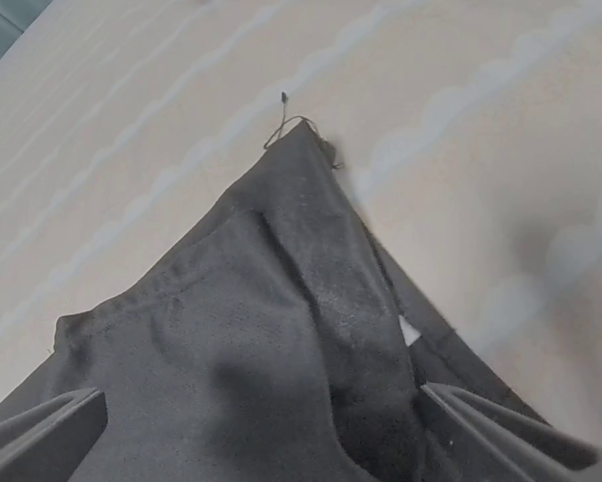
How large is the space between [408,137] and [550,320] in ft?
0.295

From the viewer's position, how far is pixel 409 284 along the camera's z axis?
12.4cm

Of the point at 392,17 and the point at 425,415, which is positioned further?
the point at 392,17

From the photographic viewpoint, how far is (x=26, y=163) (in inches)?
12.22

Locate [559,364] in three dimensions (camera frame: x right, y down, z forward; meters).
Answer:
(0.084, 0.040, 0.096)

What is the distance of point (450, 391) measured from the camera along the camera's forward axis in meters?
0.088

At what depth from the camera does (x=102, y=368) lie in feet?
0.465

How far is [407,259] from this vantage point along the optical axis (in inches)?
5.06

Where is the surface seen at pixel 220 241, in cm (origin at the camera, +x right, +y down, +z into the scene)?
(-3.4, 0.0, 14.5)

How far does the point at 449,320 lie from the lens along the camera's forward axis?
0.116 m

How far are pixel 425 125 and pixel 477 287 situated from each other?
71mm

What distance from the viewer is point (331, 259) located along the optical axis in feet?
0.411

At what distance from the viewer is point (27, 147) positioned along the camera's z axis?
0.328 meters

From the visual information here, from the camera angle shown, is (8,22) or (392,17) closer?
(392,17)

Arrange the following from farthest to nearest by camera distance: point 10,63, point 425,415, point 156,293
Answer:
1. point 10,63
2. point 156,293
3. point 425,415

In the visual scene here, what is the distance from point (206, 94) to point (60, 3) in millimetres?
910

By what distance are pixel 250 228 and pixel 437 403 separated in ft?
0.302

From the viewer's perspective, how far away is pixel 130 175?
8.36 inches

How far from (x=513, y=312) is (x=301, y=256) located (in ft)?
0.251

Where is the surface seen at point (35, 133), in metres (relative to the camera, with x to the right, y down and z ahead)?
(-0.318, -0.130, 0.330)

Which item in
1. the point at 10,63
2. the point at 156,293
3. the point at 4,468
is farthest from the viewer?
the point at 10,63

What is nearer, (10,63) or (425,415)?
(425,415)
